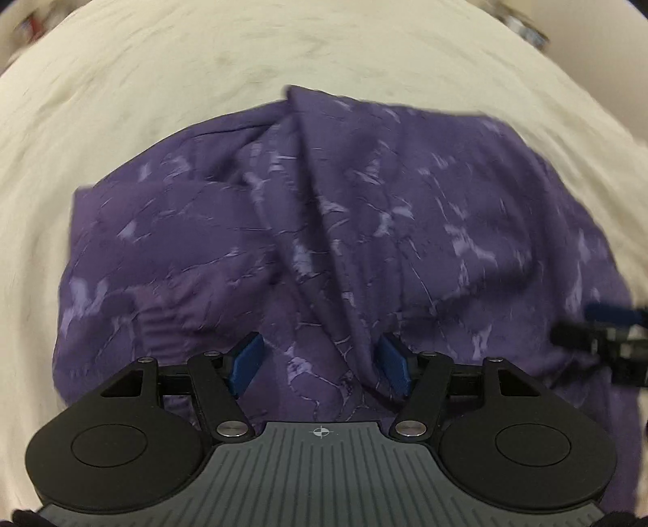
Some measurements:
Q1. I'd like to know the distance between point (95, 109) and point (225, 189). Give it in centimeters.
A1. 23 centimeters

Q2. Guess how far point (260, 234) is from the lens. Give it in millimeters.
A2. 158 millimeters

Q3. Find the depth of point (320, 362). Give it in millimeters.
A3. 136 millimeters

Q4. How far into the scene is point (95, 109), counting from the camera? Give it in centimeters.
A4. 21 centimeters

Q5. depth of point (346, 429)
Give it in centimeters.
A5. 6 centimeters

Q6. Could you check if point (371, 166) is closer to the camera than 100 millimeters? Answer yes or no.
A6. no

